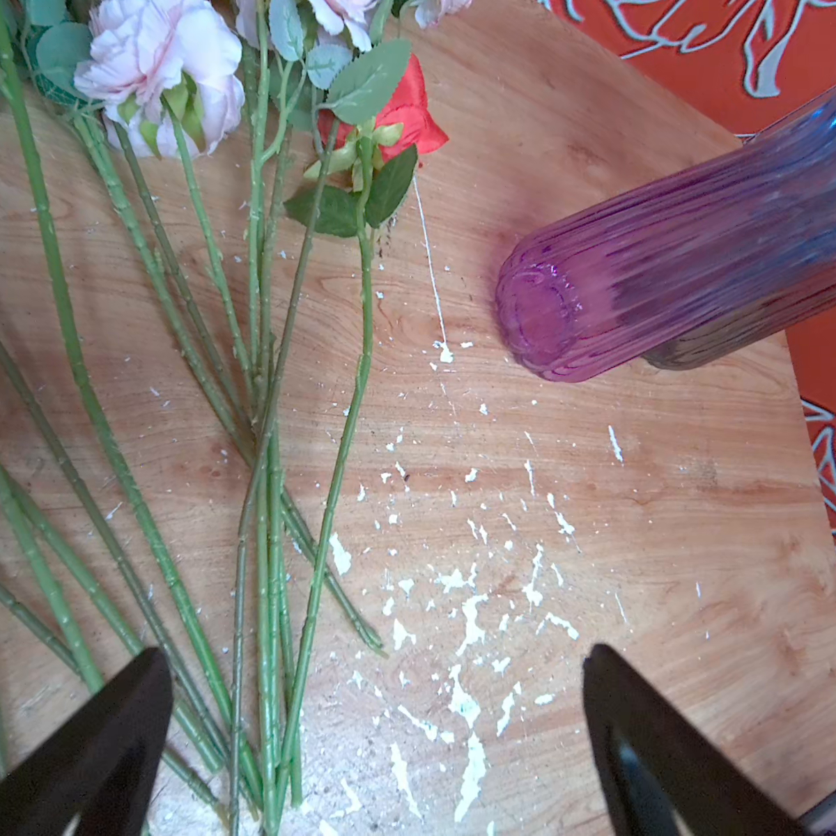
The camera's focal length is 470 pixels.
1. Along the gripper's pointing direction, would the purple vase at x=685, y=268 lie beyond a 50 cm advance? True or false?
False
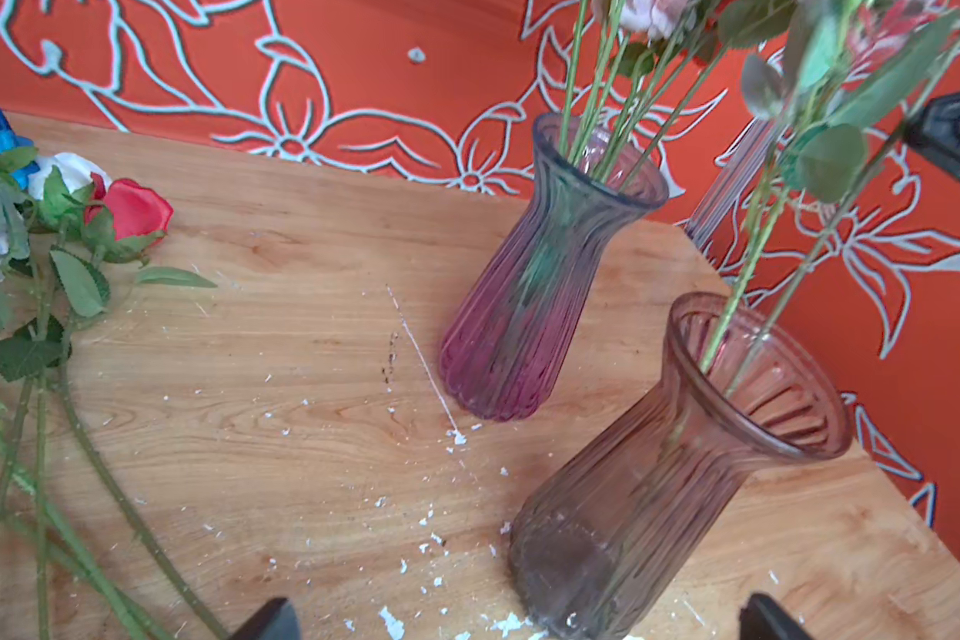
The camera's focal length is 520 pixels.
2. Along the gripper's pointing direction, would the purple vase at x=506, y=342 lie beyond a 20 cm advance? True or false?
True
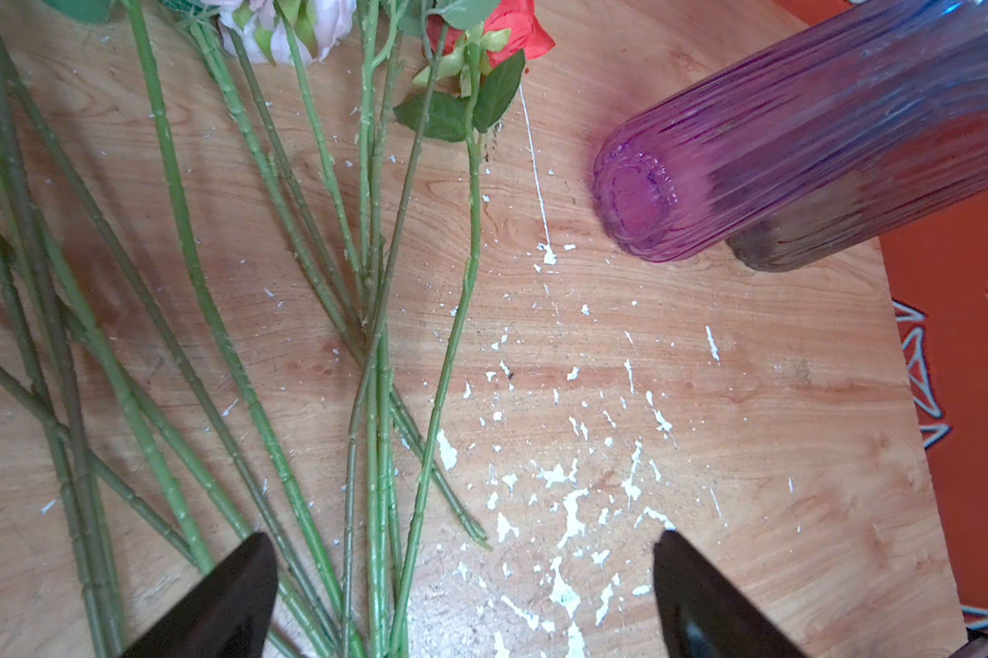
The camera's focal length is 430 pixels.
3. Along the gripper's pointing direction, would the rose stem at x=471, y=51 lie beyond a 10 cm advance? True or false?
True
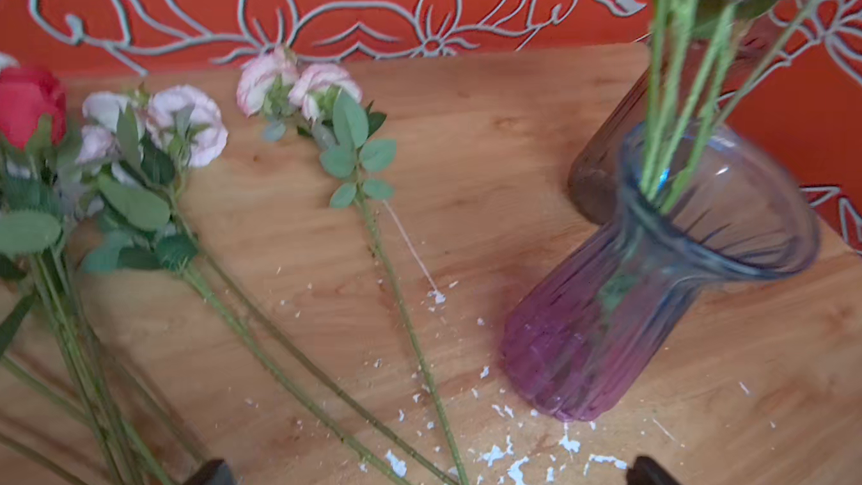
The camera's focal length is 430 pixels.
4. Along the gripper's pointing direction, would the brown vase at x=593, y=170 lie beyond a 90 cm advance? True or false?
False
